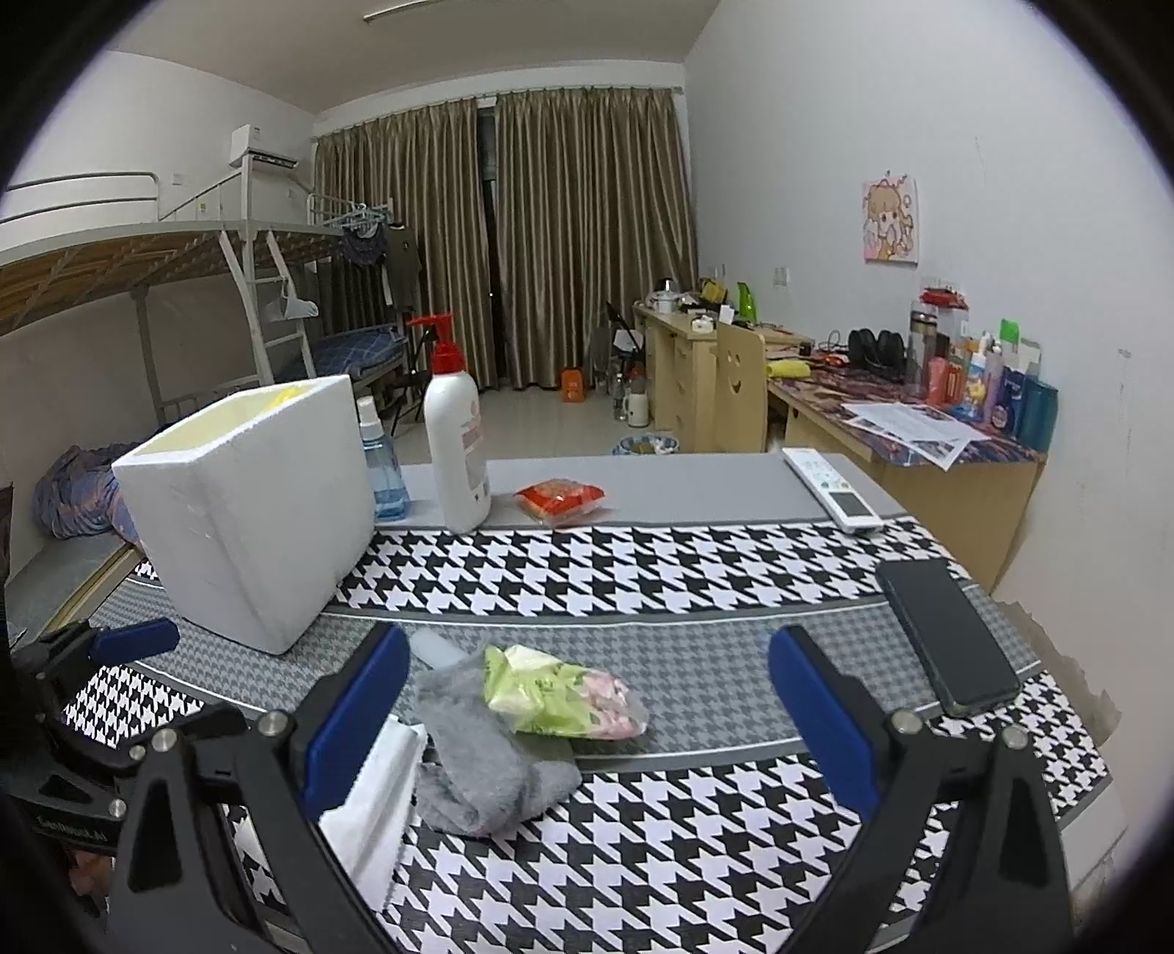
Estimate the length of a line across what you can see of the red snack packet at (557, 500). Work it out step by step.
Real size ≈ 8.3 cm
Endpoints: (521, 509), (602, 489)
Size in pixels = √((602 - 521)² + (509 - 489)²) = 83 px
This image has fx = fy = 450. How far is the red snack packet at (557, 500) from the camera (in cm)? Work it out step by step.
Distance = focal length × real size / size in pixels = 450 × 8.3 / 83 = 45.0 cm
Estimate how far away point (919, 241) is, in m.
0.90
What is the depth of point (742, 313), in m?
2.37
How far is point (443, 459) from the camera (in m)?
0.38
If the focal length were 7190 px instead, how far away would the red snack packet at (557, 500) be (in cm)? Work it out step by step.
Distance = focal length × real size / size in pixels = 7190 × 8.3 / 83 = 719.0 cm
